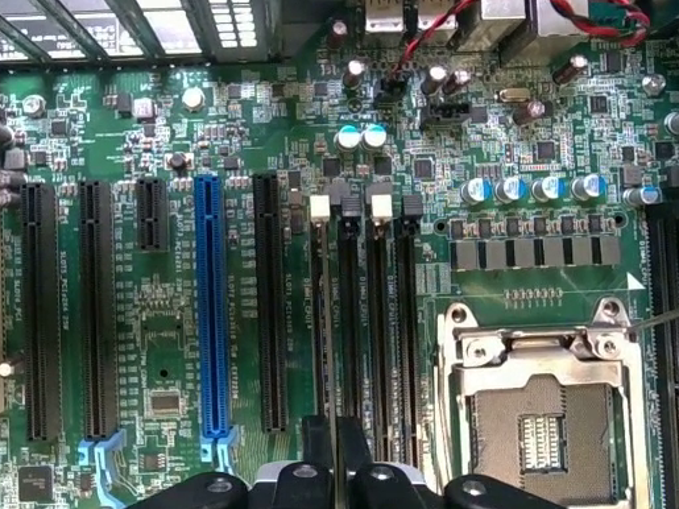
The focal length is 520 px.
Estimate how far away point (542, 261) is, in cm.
18.3
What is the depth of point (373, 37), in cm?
17.9
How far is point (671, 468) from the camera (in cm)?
18.5
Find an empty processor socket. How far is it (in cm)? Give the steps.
Position in the image: (541, 421)
Endpoints: (438, 423), (645, 416)
Apparent span = √((645 − 438)² + (423 − 416)²) = 207 px
Physical span ≈ 7.6 cm
Depth = focal length × physical span / apparent span = 520 × 7.6 / 207 = 19.1 cm
